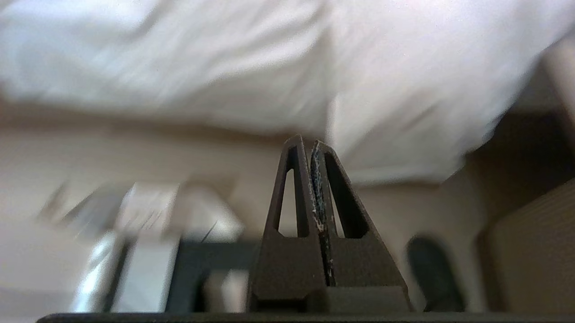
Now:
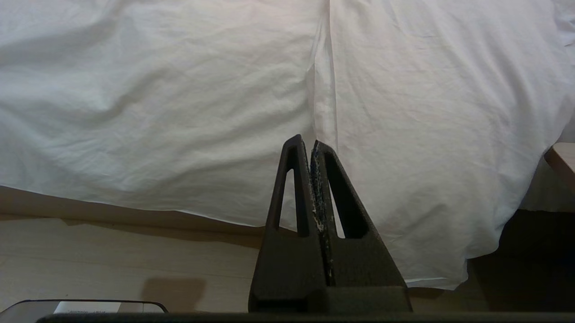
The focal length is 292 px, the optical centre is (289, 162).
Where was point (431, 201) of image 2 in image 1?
[427, 101]
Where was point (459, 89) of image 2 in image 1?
out of view
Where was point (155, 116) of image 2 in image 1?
[182, 31]
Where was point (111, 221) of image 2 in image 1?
[148, 132]
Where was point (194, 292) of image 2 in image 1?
[226, 188]
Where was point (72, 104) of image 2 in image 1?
[107, 22]
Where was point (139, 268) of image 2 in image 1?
[178, 170]
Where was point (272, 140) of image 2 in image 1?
[288, 51]
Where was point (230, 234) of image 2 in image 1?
[253, 141]
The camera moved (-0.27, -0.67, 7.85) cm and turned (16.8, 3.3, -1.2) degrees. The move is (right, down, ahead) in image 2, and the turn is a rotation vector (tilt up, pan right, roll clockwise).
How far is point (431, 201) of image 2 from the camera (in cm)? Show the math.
Match in image 1: (427, 101)
Lens distortion: small
Without the rotation = (427, 101) rotated by (-16.8, -3.3, 1.2) degrees = (405, 191)
Disparity in x = 405 - 431 = -26 px
Pixels from centre = 405 - 289 = 116 px
Depth = (focal length * move right - pixels from centre * move ahead) / disparity = (292 * (-0.27) - 116 * 7.85) / (-26) = (-78.84 - 910.6) / (-26) = -989.44 / (-26) = 38.1 cm
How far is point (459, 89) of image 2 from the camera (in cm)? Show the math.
Match in image 1: out of view, so can't triangulate
Depth by eye ≈ 36.0 cm
